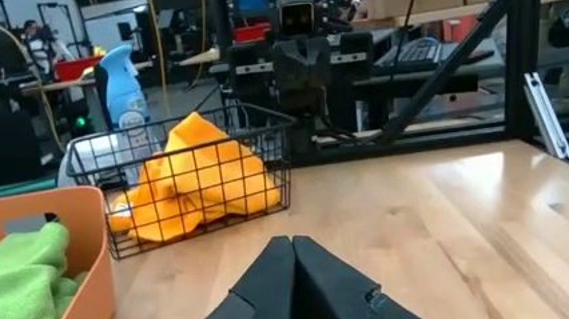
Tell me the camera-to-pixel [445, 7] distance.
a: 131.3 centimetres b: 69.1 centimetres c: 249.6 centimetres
c: 249.6 centimetres
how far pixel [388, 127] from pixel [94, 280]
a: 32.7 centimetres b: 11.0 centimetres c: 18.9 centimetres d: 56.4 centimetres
d: 56.4 centimetres
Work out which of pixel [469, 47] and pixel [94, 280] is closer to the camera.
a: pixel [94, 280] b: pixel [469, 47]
a: pixel [94, 280]
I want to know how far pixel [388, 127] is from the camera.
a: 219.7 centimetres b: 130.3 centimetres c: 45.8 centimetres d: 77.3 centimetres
d: 77.3 centimetres
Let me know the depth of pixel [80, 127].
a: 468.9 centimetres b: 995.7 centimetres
a: 468.9 centimetres
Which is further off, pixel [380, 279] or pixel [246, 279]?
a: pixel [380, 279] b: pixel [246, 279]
a: pixel [380, 279]
